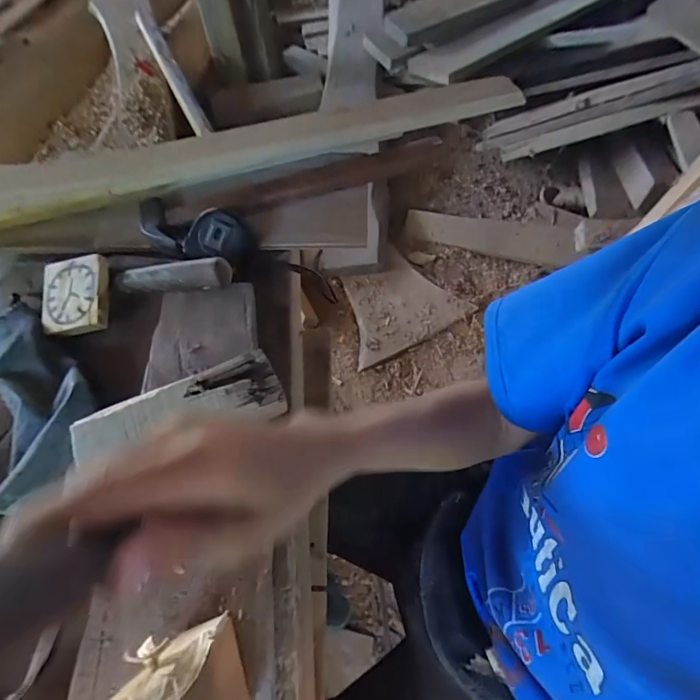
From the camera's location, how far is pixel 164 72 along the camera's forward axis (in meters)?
1.790

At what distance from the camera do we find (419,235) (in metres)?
1.412

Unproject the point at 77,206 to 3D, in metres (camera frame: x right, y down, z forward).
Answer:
(-0.310, -0.163, 0.482)

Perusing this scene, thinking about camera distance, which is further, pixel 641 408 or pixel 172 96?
pixel 172 96

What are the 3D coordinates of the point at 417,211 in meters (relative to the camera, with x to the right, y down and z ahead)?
(0.228, -0.465, 1.426)

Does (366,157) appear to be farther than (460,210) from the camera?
No

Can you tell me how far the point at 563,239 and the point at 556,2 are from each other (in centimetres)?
76.8

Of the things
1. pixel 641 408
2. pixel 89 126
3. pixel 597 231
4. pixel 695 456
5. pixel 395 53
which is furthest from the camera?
pixel 89 126

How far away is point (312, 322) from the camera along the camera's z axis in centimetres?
128.8

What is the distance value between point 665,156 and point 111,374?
1552 millimetres

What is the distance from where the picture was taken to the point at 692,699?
0.163m

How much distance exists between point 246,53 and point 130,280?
7.808 feet

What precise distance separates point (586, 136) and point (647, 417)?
1412 millimetres

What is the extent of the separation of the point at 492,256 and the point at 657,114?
0.571 meters

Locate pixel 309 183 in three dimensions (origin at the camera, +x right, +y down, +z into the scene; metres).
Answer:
(-0.047, -0.195, 0.497)

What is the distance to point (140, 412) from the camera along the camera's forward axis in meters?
0.327

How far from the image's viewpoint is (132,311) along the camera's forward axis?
1.417 ft

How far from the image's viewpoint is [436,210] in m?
1.494

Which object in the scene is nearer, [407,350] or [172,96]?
[407,350]

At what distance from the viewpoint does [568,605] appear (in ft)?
0.770

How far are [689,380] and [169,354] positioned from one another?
1.253ft

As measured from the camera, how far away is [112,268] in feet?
1.462

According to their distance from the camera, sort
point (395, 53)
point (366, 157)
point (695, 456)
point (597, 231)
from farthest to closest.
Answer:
point (395, 53), point (597, 231), point (366, 157), point (695, 456)
